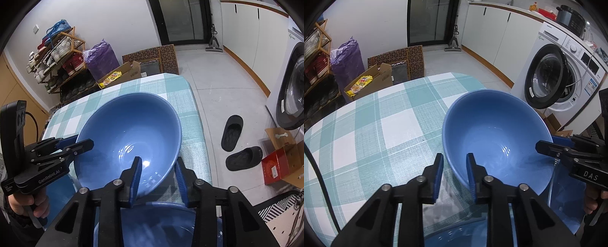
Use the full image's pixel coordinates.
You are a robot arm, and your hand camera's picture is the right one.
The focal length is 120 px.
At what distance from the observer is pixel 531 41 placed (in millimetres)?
662

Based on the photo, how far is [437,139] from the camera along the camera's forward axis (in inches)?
8.30

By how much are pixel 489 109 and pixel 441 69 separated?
3.791ft

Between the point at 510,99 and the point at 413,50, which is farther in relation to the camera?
the point at 413,50

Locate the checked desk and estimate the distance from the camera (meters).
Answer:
(380, 123), 0.209 meters

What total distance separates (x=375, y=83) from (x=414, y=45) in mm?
1172

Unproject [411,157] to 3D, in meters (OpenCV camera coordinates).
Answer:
(-0.074, 0.054, 0.184)

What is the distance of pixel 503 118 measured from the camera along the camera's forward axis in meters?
0.199

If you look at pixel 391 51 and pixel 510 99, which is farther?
pixel 391 51

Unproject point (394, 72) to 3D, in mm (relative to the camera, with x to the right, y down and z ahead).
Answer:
(-474, -423, 762)

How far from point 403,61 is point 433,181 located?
97.6 cm

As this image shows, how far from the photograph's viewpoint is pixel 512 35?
0.793 metres

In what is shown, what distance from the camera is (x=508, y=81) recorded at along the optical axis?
1126 mm

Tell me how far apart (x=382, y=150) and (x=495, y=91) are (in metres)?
0.223

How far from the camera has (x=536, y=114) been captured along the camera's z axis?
16.3cm

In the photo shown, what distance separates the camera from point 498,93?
0.591 ft

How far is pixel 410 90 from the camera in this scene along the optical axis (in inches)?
10.80

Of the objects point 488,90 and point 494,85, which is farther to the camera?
point 494,85
